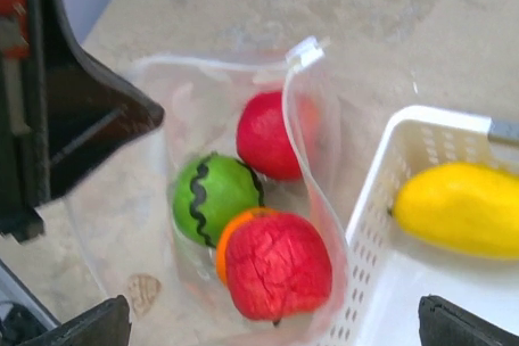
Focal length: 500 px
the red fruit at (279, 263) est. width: 6.2 centimeters
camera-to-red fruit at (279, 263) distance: 28.3 centimeters
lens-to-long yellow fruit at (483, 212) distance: 32.7 centimeters
